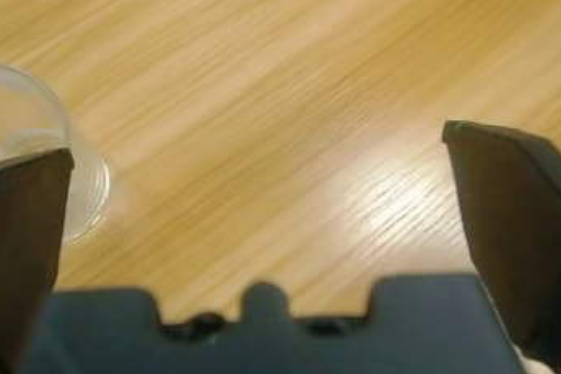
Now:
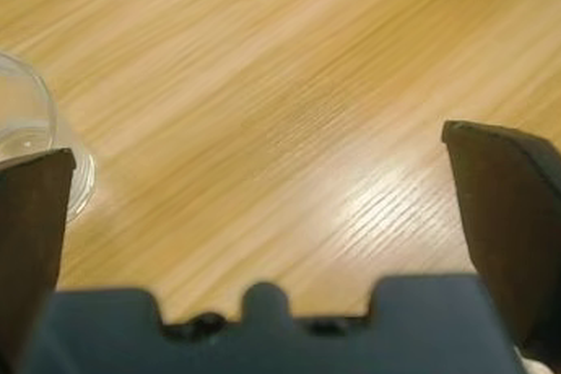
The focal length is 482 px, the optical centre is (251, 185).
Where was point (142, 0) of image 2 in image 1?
[160, 4]
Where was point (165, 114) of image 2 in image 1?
[182, 124]
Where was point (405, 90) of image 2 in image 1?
[432, 100]
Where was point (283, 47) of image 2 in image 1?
[305, 54]
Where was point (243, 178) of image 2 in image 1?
[261, 191]
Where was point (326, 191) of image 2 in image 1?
[347, 206]
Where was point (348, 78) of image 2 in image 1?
[373, 88]
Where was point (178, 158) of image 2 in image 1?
[195, 170]
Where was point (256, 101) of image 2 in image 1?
[276, 111]
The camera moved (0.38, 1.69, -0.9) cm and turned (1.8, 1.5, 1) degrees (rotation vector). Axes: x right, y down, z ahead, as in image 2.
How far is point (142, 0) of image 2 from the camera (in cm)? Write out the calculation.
Match in image 1: (160, 4)
Lens distortion: small
Corrected for the turn = (160, 4) rotated by (-1.8, -1.5, -1) degrees = (145, 22)
Parallax in y = 22 − 0 = 22 px
Pixels from centre = 22 − 185 = -163 px
Depth = (focal length × move down − pixels from centre × move ahead) ÷ parallax = (482 × 1.69 − (-163) × (-0.9)) ÷ 22 = (814.58 − 146.7) ÷ 22 = 667.88 ÷ 22 = 30.4 cm
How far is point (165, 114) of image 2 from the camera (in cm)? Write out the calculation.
Match in image 1: (182, 124)
Lens distortion: small
Corrected for the turn = (182, 124) rotated by (-1.8, -1.5, -1) degrees = (168, 140)
Parallax in y = 140 − 114 = 26 px
Pixels from centre = 140 − 185 = -45 px
Depth = (focal length × move down − pixels from centre × move ahead) ÷ parallax = (482 × 1.69 − (-45) × (-0.9)) ÷ 26 = (814.58 − 40.5) ÷ 26 = 774.08 ÷ 26 = 29.8 cm
